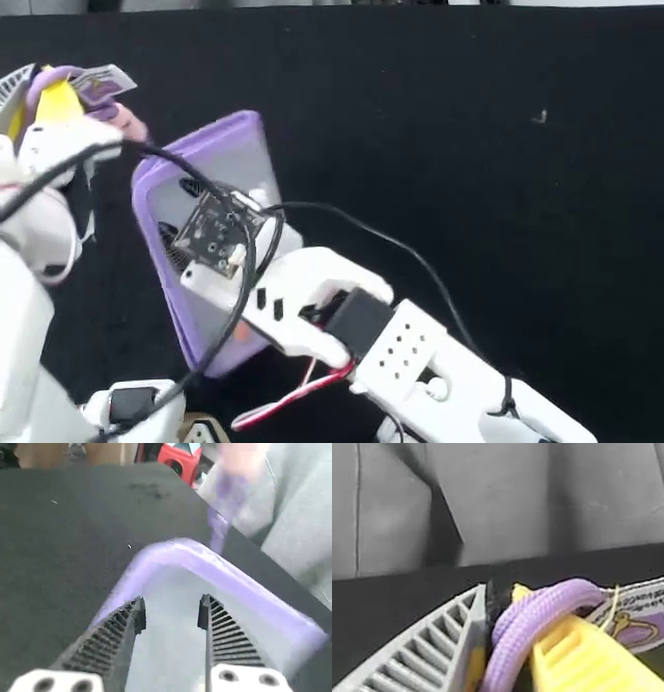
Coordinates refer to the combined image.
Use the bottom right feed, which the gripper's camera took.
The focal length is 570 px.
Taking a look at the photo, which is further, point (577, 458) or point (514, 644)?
point (577, 458)

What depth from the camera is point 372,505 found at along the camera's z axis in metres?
0.733

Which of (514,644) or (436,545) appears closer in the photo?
(514,644)

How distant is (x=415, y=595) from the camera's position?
25.01 inches

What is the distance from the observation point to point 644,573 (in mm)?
595

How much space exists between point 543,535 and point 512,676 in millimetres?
647

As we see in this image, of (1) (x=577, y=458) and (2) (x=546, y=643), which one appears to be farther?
(1) (x=577, y=458)

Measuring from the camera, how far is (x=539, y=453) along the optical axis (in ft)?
2.284

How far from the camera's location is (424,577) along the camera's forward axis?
654 mm

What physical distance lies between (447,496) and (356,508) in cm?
11.3

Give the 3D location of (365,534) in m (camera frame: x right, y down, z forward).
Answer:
(-0.168, -0.043, 0.747)

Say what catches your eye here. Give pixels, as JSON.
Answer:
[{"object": "printed tag", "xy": [653, 609]}]

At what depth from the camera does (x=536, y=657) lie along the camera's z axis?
113mm

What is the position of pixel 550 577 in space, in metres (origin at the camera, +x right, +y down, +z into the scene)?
(0.057, 0.011, 0.617)

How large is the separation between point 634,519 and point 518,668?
68.6 centimetres

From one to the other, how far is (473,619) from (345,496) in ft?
2.092

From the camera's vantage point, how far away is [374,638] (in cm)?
59.8

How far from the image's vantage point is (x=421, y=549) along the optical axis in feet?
2.518
